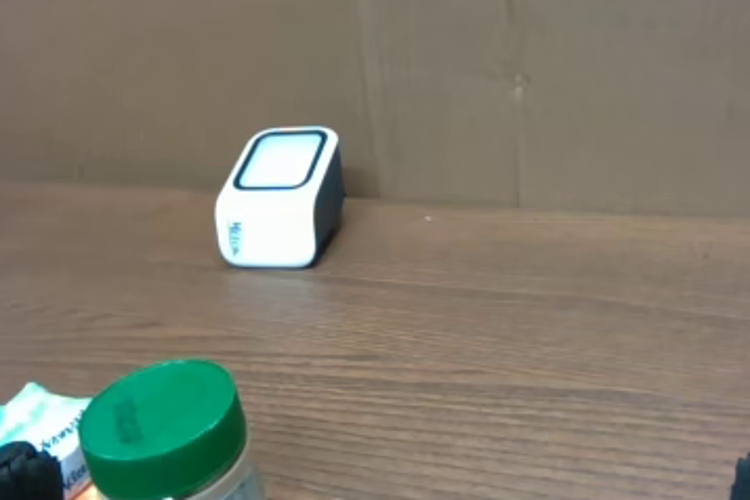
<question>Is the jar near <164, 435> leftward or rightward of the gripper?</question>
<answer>From the hand's current position, the jar near <164, 435> is to the left.</answer>
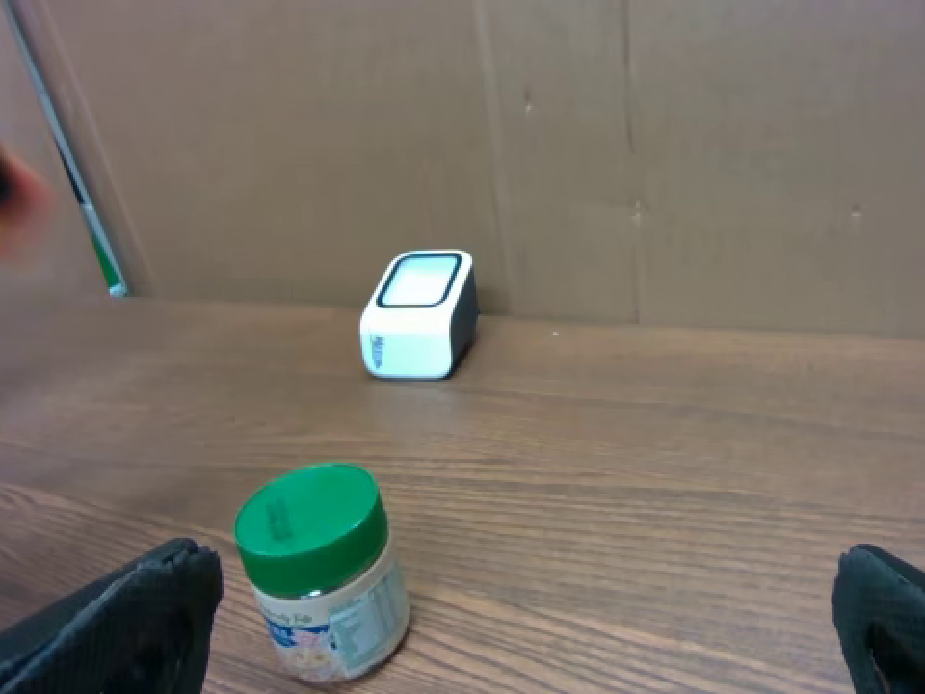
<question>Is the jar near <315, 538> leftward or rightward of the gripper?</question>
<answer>From the hand's current position, the jar near <315, 538> is to the left.</answer>
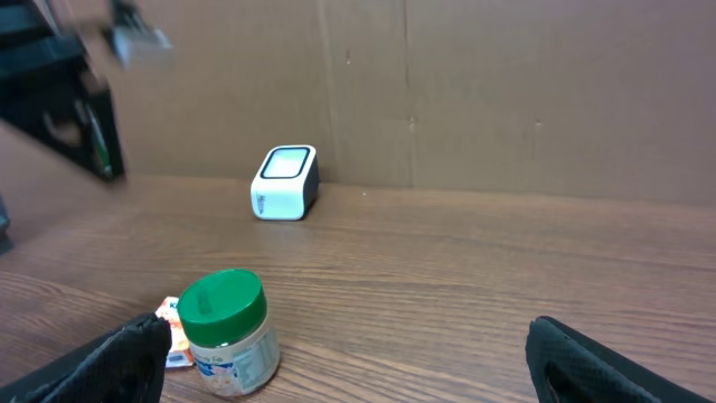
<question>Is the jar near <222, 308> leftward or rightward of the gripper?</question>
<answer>From the hand's current position, the jar near <222, 308> is to the left.</answer>
